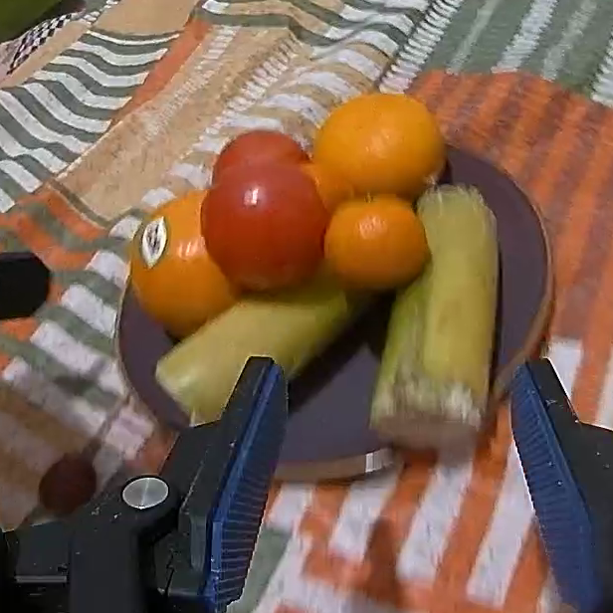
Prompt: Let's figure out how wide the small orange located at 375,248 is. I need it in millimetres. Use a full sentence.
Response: The estimated width of the small orange located at 375,248 is 33 mm.

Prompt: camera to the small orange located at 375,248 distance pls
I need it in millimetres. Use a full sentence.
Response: The small orange located at 375,248 has a depth from the camera of 197 mm.

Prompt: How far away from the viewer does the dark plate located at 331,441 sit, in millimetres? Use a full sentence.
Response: The image puts the dark plate located at 331,441 at a depth of 203 mm.

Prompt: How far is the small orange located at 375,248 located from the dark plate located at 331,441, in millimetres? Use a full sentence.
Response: As the crow flies, the small orange located at 375,248 to the dark plate located at 331,441 is 69 mm.

